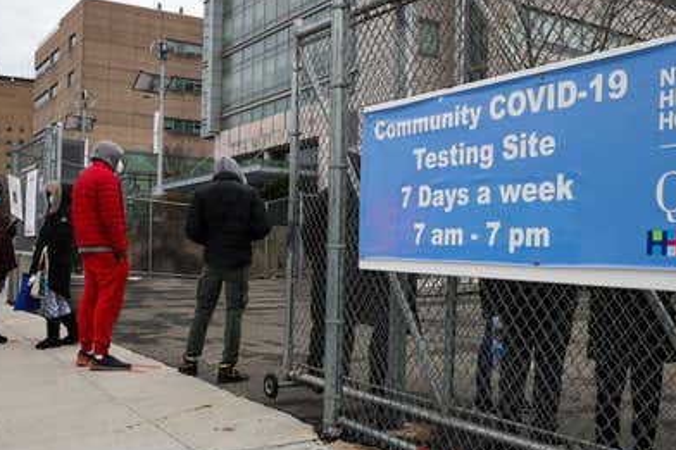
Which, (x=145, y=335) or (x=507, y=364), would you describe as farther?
(x=145, y=335)

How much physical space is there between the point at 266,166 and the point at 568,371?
28589mm

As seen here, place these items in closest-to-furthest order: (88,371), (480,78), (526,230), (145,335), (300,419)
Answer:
(526,230), (480,78), (300,419), (88,371), (145,335)

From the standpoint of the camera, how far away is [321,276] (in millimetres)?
5502

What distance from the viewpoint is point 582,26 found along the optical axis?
12.6 ft

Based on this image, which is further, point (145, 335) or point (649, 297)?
point (145, 335)

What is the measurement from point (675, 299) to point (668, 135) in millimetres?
1282

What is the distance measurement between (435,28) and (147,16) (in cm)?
7769

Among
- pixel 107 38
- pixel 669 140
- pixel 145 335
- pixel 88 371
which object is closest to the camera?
pixel 669 140

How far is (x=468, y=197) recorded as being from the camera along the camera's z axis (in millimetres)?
3559

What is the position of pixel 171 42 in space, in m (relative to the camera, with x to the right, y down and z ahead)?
(-17.16, -18.82, 78.24)

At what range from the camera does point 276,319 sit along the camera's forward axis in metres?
11.4

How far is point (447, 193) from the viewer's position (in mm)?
3684

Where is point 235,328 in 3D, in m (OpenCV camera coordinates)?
(-0.82, 0.83, 6.07)

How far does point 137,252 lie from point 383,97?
17193 mm

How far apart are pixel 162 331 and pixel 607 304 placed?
6.52 metres

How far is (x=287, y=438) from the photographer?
4471 millimetres

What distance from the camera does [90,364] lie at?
642 cm

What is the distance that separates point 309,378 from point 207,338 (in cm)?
361

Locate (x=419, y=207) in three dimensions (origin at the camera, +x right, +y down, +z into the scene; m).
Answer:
(0.41, -0.09, 3.86)

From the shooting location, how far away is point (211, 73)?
46218 mm

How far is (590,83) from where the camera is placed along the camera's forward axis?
300 cm

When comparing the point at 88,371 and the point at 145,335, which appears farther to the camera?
the point at 145,335
